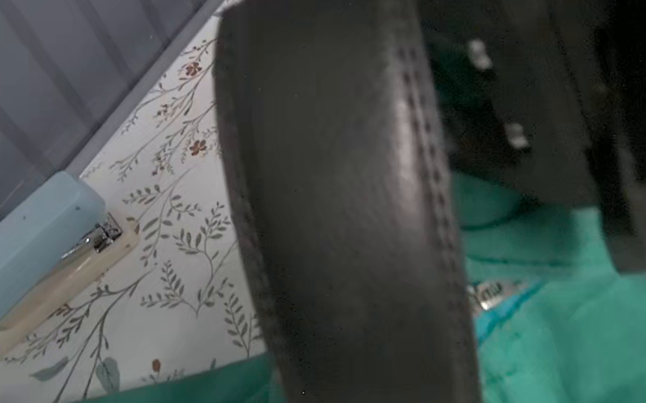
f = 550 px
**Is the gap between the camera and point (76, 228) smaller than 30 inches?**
yes

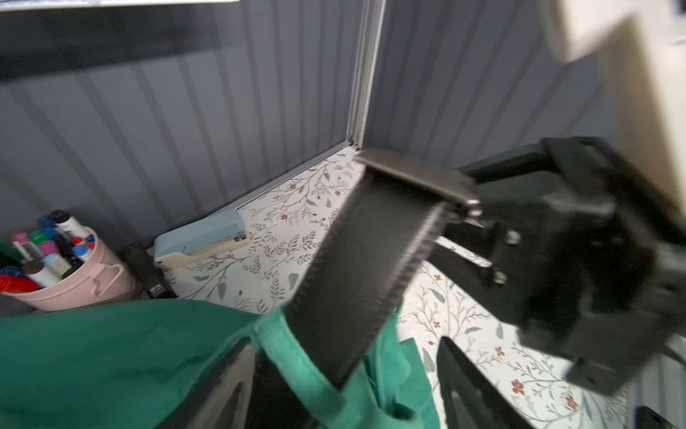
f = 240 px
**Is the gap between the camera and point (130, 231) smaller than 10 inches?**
no

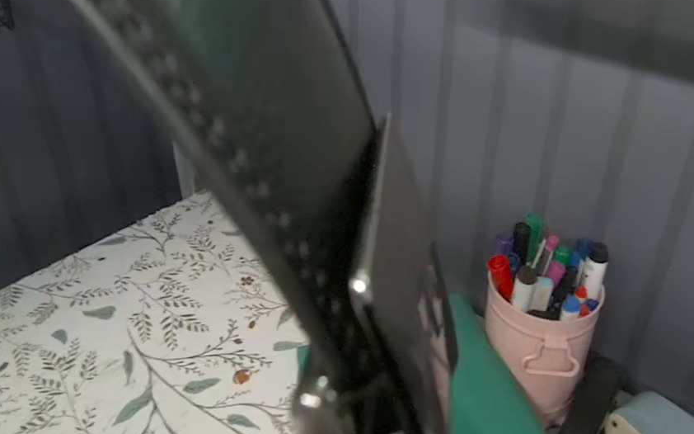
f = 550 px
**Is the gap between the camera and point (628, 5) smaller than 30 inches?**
yes

